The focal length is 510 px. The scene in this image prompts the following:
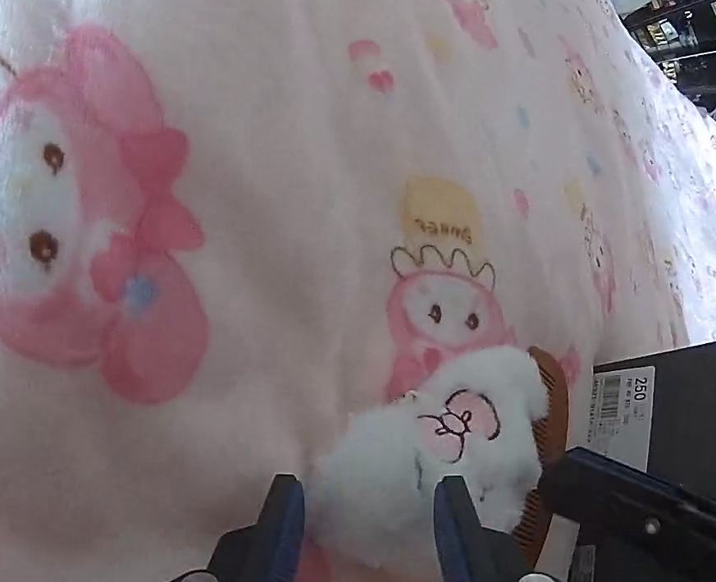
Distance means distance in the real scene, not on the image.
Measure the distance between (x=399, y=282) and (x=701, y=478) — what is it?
0.209m

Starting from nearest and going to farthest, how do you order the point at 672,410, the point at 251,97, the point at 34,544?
the point at 34,544 < the point at 251,97 < the point at 672,410

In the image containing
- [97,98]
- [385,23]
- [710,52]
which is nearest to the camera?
[97,98]

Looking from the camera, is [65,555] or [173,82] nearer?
[65,555]

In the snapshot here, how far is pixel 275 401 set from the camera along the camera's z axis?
4.98 inches

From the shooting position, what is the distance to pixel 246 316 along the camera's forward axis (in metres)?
0.125

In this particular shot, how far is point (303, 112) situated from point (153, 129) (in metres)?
0.054

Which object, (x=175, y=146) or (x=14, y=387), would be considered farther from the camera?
(x=175, y=146)

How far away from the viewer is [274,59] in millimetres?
148

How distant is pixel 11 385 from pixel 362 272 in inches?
4.24

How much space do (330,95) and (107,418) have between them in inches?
4.87

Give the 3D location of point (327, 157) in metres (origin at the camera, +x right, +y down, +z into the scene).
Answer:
(-0.010, -0.043, 0.157)

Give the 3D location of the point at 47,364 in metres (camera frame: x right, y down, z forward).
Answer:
(-0.062, 0.012, 0.086)

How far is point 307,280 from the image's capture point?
142mm

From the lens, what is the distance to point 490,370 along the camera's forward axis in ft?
0.523

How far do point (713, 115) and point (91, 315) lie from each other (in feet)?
7.900

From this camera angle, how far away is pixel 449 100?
22.2 centimetres

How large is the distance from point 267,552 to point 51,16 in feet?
0.432

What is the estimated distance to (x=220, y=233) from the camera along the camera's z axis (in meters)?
0.123

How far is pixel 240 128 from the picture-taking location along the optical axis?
0.438 ft

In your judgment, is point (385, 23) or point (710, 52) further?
point (710, 52)

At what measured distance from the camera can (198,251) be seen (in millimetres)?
118

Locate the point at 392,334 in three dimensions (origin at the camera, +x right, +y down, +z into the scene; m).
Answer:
(0.011, 0.014, 0.164)
